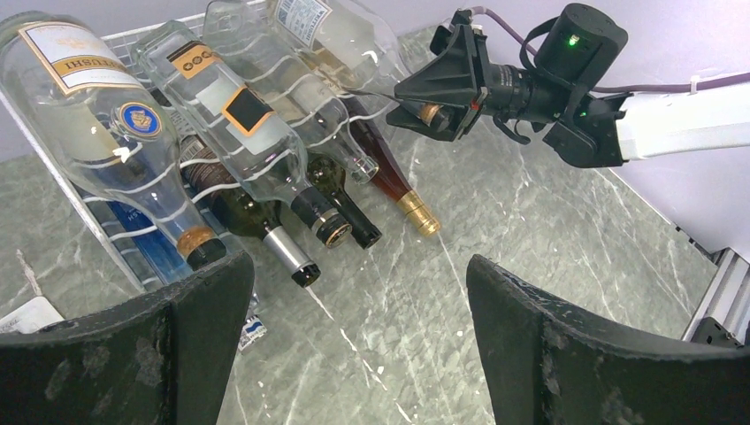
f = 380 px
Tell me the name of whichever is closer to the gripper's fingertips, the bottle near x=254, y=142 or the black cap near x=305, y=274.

The bottle

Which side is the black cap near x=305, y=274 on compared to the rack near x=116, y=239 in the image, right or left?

Right

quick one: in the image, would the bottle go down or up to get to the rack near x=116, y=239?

Down

